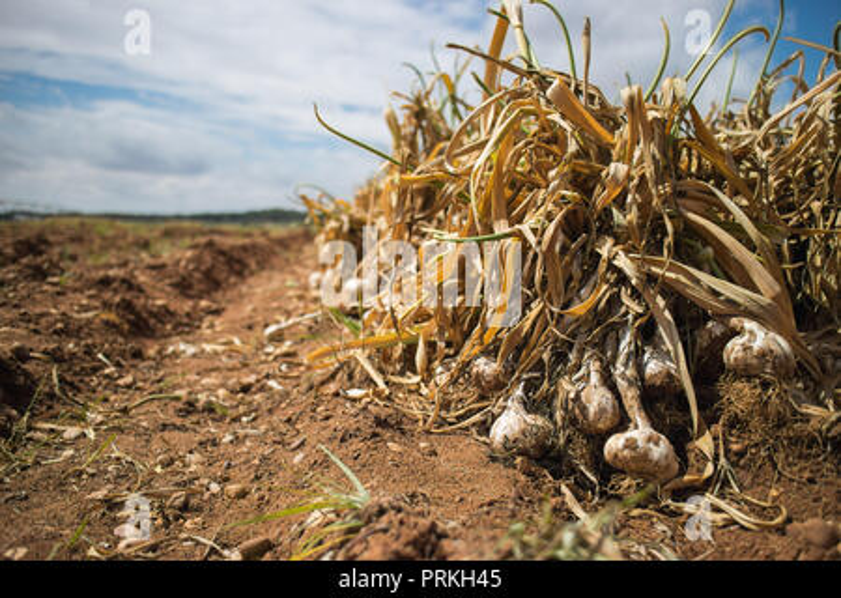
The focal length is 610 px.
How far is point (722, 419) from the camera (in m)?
0.54
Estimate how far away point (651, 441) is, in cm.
50.6
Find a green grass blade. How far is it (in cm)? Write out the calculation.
Location: (354, 141)
Edges: (313, 107), (400, 167)
Span in the image = sqrt((400 - 313)**2 + (167 - 107)**2) = 106 px
Real span ~ 12.7 cm
Distance from the camera = focal length * real span / span in the image = 610 * 12.7 / 106 = 73.1 cm
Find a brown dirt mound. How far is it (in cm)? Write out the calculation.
Location: (397, 535)
Edges: (350, 541), (445, 535)
Span in the image = sqrt((445 - 350)**2 + (541 - 535)**2) = 95 px
Real span ~ 6.7 cm
Distance from the camera = focal length * real span / span in the image = 610 * 6.7 / 95 = 43.0 cm
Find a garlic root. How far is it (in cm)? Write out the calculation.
Location: (641, 436)
Edges: (623, 333), (649, 479)
Span in the image = sqrt((649 - 623)**2 + (479 - 333)**2) = 148 px
Real span ~ 12.3 cm
Distance from the camera = focal length * real span / span in the image = 610 * 12.3 / 148 = 50.7 cm
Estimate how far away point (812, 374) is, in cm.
53.2
